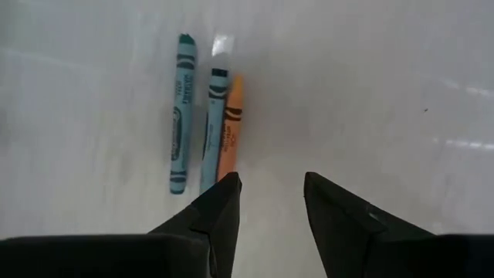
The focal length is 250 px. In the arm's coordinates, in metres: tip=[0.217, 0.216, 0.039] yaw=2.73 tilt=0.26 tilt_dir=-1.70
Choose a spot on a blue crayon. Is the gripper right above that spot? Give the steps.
Blue crayon: at (187, 49)
Where the gripper would land: (271, 165)
Offset right in the picture ≈ -0.046 m
Offset up in the picture ≈ 0.065 m
Picture right, in the arm's axes = (cos(yaw), sin(yaw)) = (cos(2.73), sin(2.73)) = (-0.916, 0.400)
Picture up, in the arm's axes = (-sin(yaw), cos(yaw)) = (-0.400, -0.916)
Move = offset right × picture right + offset up × picture up = -0.046 × (-0.916, 0.400) + 0.065 × (-0.400, -0.916) = (0.016, -0.078) m
New position = tip + move = (0.217, 0.216) + (0.016, -0.078) = (0.233, 0.138) m
Distance to move = √(0.016² + (-0.078)²) = 0.080 m
Lined up (within 0.02 m)? 0.080 ≥ 0.02, so no
